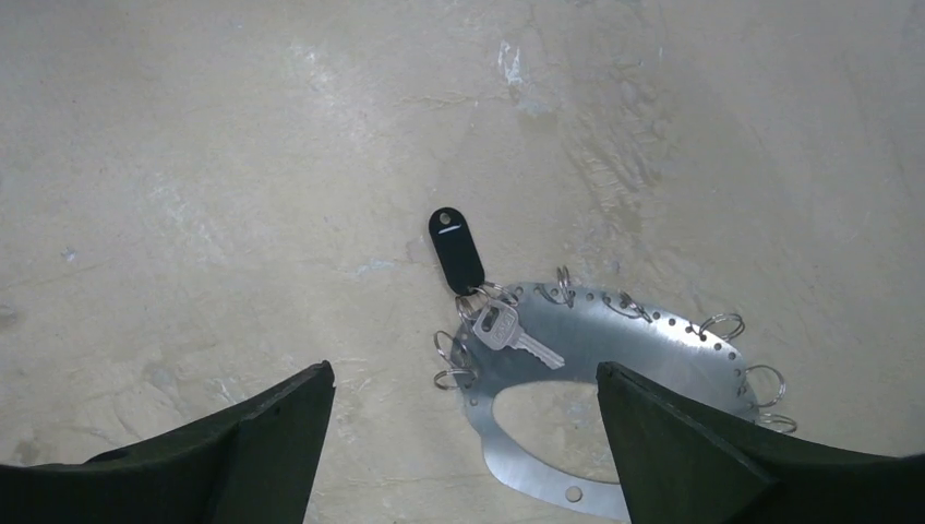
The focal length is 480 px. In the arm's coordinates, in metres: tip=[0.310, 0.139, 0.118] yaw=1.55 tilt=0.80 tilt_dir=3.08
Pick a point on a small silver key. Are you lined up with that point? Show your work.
Small silver key: at (511, 331)
Where the gripper would land, going straight down: (460, 313)
Error right in the picture: about 0.028 m
Error up in the picture: about -0.010 m
Picture right, in the arm's axes = (cos(yaw), sin(yaw)) = (cos(1.55), sin(1.55)) = (0.021, 1.000)
Picture up, in the arm's axes = (-sin(yaw), cos(yaw)) = (-1.000, 0.021)
Move = error right * picture right + error up * picture up = 0.028 * (0.021, 1.000) + (-0.010) * (-1.000, 0.021) = (0.011, 0.028) m
Goal = tip + move = (0.310, 0.139) + (0.011, 0.028) = (0.321, 0.167) m
Distance to move = sqrt(0.011^2 + 0.028^2) = 0.030 m
Lined up (within 0.02 m)? 0.030 >= 0.02, so no
